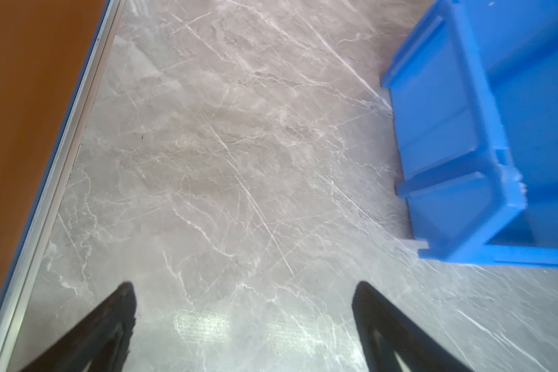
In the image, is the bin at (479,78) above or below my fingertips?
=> above
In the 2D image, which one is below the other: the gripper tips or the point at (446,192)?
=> the gripper tips
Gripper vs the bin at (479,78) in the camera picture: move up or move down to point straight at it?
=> up
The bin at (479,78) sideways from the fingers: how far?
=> right: 0.178m
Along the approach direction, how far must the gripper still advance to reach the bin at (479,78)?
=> ~0.117m
